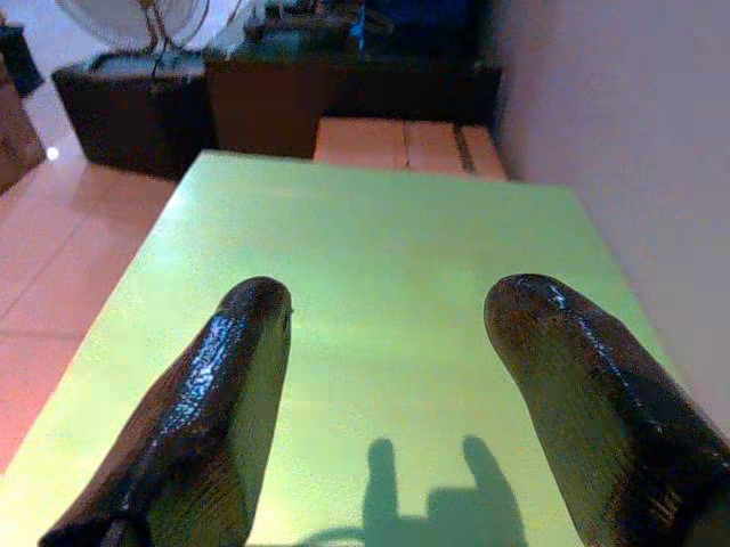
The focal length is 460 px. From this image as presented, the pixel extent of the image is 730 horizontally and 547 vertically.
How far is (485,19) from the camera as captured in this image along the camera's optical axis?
973 mm

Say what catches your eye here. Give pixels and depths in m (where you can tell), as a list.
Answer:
- green counter (376,244): 0.452 m
- fan (144,17)

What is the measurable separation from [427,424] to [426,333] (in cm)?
8.0

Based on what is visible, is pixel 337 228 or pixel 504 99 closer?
pixel 337 228

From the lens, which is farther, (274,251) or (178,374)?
(274,251)

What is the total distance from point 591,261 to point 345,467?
0.317m

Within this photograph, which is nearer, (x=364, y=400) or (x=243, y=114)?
(x=364, y=400)

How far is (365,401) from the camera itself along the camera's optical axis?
32.2 cm

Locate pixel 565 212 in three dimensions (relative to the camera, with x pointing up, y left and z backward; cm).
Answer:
(6.6, -22.4, -51.8)

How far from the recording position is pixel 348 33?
89.7cm

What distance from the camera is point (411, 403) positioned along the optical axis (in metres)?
0.323

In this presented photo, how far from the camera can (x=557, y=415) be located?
0.080 m

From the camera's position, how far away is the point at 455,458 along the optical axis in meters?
0.297

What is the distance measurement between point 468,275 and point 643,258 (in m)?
0.160

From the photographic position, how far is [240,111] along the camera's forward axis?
0.887 metres

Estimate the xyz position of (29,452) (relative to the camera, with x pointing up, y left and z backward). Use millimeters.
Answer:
(-110, 205, -280)

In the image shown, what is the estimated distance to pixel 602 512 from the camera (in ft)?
0.220

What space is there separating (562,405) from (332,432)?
0.247 metres
